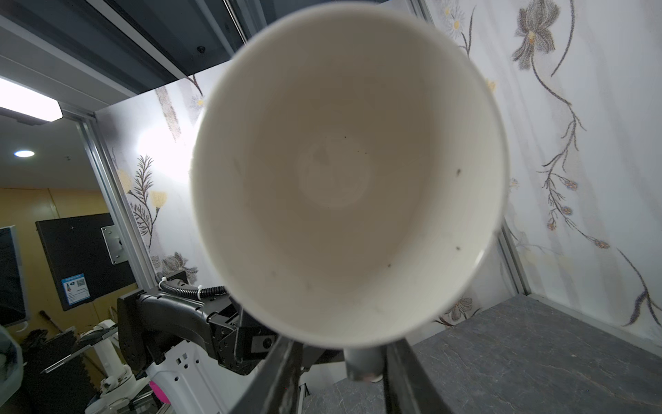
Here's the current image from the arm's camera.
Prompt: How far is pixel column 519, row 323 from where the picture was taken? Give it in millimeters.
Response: 605 millimeters

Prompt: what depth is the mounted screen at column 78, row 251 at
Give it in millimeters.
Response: 656 millimeters

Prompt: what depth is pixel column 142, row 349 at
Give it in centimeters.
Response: 34.9 centimeters

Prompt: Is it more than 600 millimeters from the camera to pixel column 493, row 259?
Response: Yep

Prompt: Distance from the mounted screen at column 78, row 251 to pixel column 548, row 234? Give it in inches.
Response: 50.2 inches

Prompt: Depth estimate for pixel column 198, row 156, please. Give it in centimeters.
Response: 6.5 centimeters

